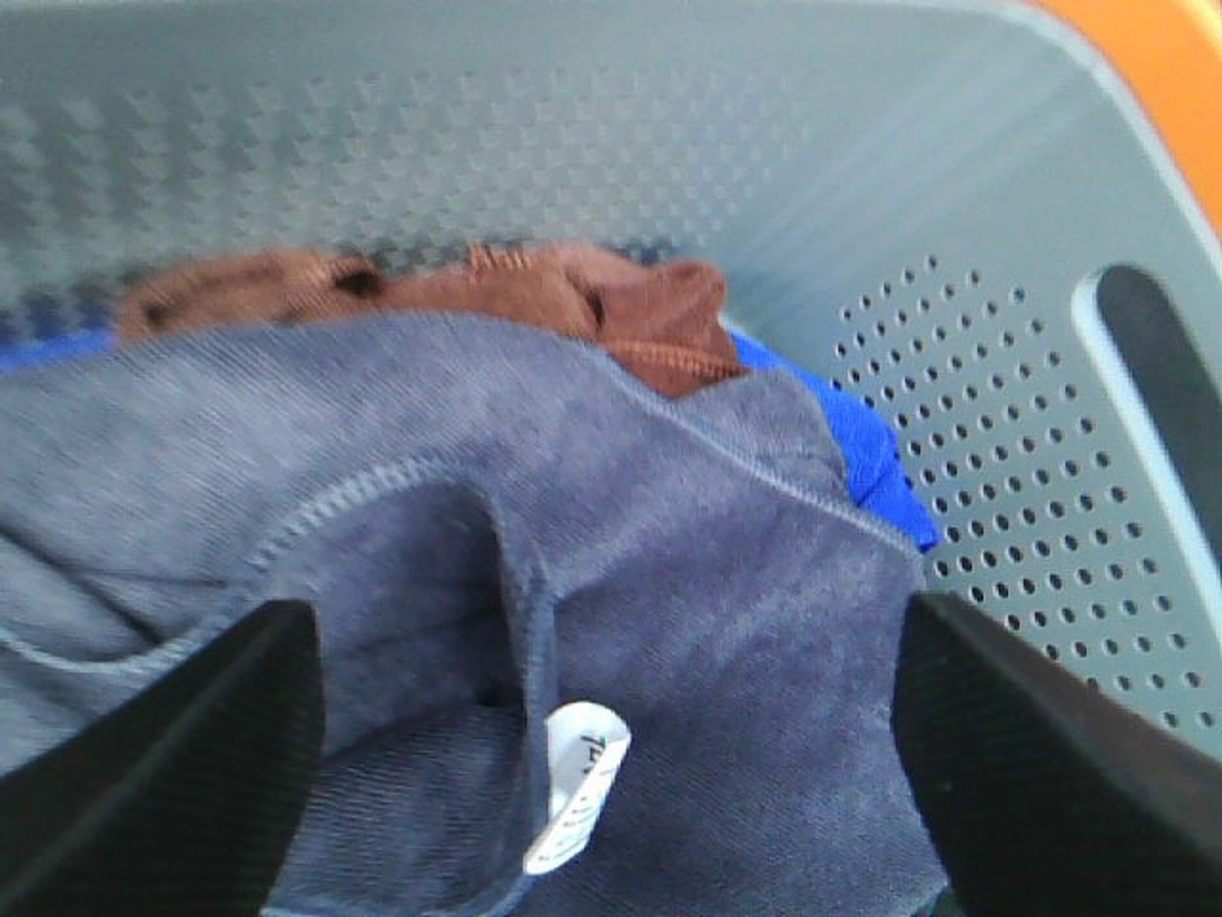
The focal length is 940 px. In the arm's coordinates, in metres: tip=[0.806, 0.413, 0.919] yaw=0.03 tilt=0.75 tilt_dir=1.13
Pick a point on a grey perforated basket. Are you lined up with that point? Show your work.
Grey perforated basket: at (993, 480)
Going straight down, the gripper lands at: (406, 679)
Gap right in the image ~ 0.176 m
Gap up in the image ~ 0.063 m
Image right, in the arm's axes = (cos(yaw), sin(yaw)) = (cos(0.03), sin(0.03)) = (1.000, 0.030)
Image up, in the arm's axes = (-sin(yaw), cos(yaw)) = (-0.030, 1.000)
Move = gap right * image right + gap up * image up = 0.176 * (1.000, 0.030) + 0.063 * (-0.030, 1.000) = (0.174, 0.068) m
New position = tip + move = (0.806, 0.413) + (0.174, 0.068) = (0.980, 0.481) m
Distance to move = sqrt(0.174**2 + 0.068**2) = 0.187 m
Lined up (within 0.02 m)? 0.187 >= 0.02, so no
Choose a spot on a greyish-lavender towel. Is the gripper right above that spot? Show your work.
Greyish-lavender towel: at (480, 575)
Going straight down, the gripper lands at: (406, 679)
Gap right in the image ~ 0.014 m
Gap up in the image ~ 0.024 m
Image right, in the arm's axes = (cos(yaw), sin(yaw)) = (cos(0.03), sin(0.03)) = (1.000, 0.030)
Image up, in the arm's axes = (-sin(yaw), cos(yaw)) = (-0.030, 1.000)
Move = gap right * image right + gap up * image up = 0.014 * (1.000, 0.030) + 0.024 * (-0.030, 1.000) = (0.013, 0.024) m
New position = tip + move = (0.806, 0.413) + (0.013, 0.024) = (0.819, 0.437) m
Distance to move = sqrt(0.013**2 + 0.024**2) = 0.027 m
Lined up (within 0.02 m)? 0.027 >= 0.02, so no
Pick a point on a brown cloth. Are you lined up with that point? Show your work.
Brown cloth: at (556, 295)
Going straight down, the gripper lands at: (406, 679)
Gap right in the image ~ 0.035 m
Gap up in the image ~ 0.105 m
Image right, in the arm's axes = (cos(yaw), sin(yaw)) = (cos(0.03), sin(0.03)) = (1.000, 0.030)
Image up, in the arm's axes = (-sin(yaw), cos(yaw)) = (-0.030, 1.000)
Move = gap right * image right + gap up * image up = 0.035 * (1.000, 0.030) + 0.105 * (-0.030, 1.000) = (0.032, 0.106) m
New position = tip + move = (0.806, 0.413) + (0.032, 0.106) = (0.838, 0.519) m
Distance to move = sqrt(0.032**2 + 0.106**2) = 0.111 m
Lined up (within 0.02 m)? 0.111 >= 0.02, so no
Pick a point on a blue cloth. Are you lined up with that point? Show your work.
Blue cloth: at (869, 461)
Going straight down, the gripper lands at: (406, 679)
Gap right in the image ~ 0.157 m
Gap up in the image ~ 0.074 m
Image right, in the arm's axes = (cos(yaw), sin(yaw)) = (cos(0.03), sin(0.03)) = (1.000, 0.030)
Image up, in the arm's axes = (-sin(yaw), cos(yaw)) = (-0.030, 1.000)
Move = gap right * image right + gap up * image up = 0.157 * (1.000, 0.030) + 0.074 * (-0.030, 1.000) = (0.155, 0.079) m
New position = tip + move = (0.806, 0.413) + (0.155, 0.079) = (0.961, 0.492) m
Distance to move = sqrt(0.155**2 + 0.079**2) = 0.174 m
Lined up (within 0.02 m)? 0.174 >= 0.02, so no
